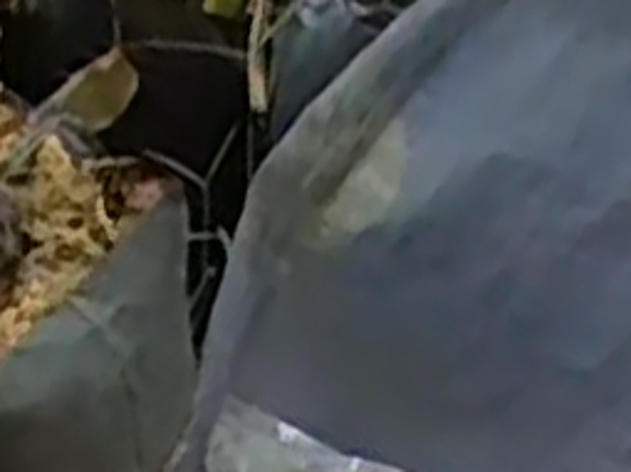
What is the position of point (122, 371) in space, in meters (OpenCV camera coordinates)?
(-0.071, 0.050, 0.611)

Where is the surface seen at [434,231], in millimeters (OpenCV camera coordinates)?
(56, -2, 793)

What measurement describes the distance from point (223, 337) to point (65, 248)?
0.437 feet

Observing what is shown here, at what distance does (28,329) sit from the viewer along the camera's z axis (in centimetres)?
60.2

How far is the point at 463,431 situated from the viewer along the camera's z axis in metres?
0.77

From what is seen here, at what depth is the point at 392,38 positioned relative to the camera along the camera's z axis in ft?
2.68

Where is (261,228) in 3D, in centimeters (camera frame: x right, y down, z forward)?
(-2.6, -0.4, 78.6)

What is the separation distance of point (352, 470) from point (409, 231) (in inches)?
5.27

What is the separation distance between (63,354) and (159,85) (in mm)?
375

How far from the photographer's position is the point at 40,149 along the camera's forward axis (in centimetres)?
69.2

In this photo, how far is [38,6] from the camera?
97.6cm

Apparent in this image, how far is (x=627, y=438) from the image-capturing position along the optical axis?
0.76m

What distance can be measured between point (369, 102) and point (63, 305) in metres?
0.25

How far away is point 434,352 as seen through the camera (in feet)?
2.56

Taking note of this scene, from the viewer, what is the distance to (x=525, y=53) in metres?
0.80

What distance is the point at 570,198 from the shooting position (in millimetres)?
778
